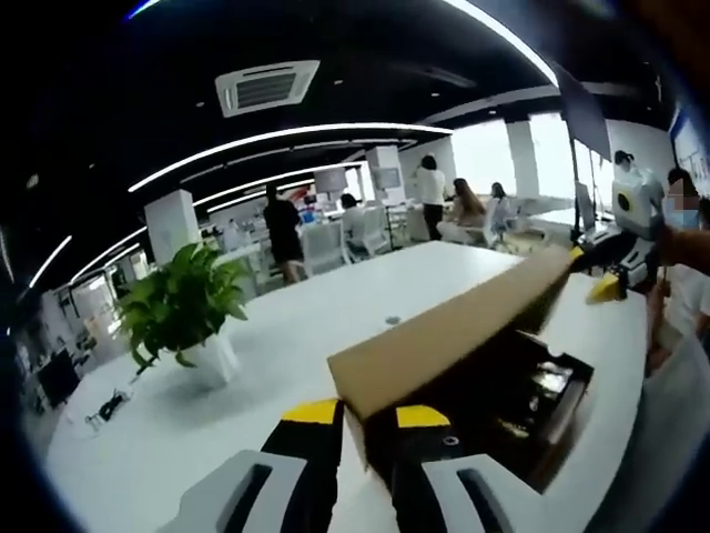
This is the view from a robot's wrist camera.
The distance from the lid seen at <454, 332> to the plant seen at <184, 317> is 485mm.
The range from the camera to the lid seen at <454, 332> is 135mm.
The plant seen at <184, 317> appears at a camera distance of 368mm.
Taking depth into account, the table seen at <277, 343> and the point at <411, 383> are 572mm apart.
Looking through the camera, the point at <433, 450> is about 60mm away.
